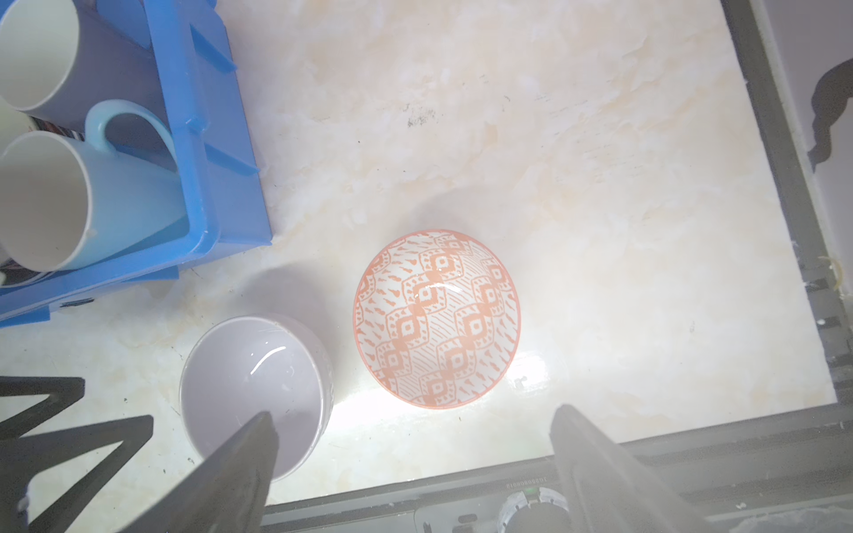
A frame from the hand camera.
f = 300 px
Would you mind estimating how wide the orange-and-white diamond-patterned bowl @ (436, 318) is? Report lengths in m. 0.118 m
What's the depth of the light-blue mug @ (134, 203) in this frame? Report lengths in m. 0.206 m
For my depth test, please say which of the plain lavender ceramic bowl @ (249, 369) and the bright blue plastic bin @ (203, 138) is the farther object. the plain lavender ceramic bowl
